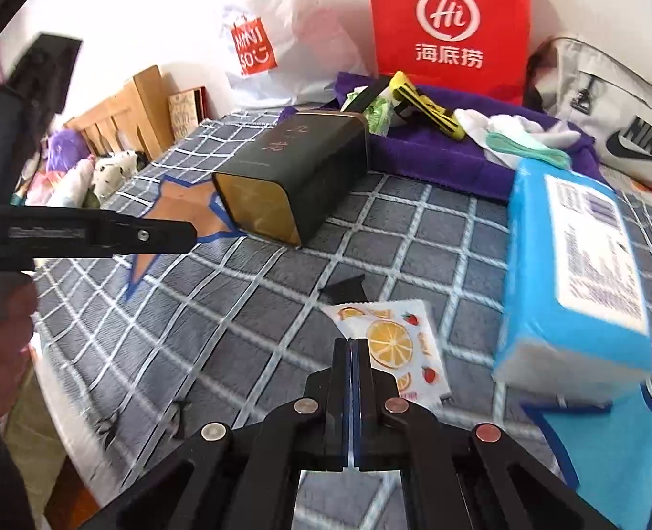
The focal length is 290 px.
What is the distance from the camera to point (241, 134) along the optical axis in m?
0.397

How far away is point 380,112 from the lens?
0.285m

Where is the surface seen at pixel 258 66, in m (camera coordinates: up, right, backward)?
(0.305, -0.110, -0.370)

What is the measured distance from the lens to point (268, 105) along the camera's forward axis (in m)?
0.448

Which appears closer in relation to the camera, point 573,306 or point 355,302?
point 573,306

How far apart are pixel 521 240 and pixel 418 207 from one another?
105 millimetres

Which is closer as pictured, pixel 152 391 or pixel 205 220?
pixel 152 391

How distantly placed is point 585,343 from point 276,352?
16.4 cm

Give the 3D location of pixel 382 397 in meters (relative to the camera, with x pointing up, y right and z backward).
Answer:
(-0.041, 0.017, -0.082)

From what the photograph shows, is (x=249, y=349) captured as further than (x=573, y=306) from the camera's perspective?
Yes

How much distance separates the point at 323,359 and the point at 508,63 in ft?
1.385

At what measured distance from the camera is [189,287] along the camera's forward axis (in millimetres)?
211

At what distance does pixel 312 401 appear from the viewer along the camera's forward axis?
0.259 feet

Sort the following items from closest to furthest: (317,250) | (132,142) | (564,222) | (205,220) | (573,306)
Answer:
(573,306), (564,222), (317,250), (205,220), (132,142)

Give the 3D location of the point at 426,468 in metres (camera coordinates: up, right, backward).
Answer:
(-0.045, 0.021, -0.050)

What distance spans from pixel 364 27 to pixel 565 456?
0.576 m

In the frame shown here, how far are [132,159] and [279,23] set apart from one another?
3.161 ft

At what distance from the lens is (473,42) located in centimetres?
27.3

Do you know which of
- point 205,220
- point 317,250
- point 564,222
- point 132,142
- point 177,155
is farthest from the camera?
point 132,142

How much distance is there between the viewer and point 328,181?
0.217m

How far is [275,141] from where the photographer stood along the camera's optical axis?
21.8 centimetres

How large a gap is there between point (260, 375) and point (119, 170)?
3.581ft

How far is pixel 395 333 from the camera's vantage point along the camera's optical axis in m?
0.165
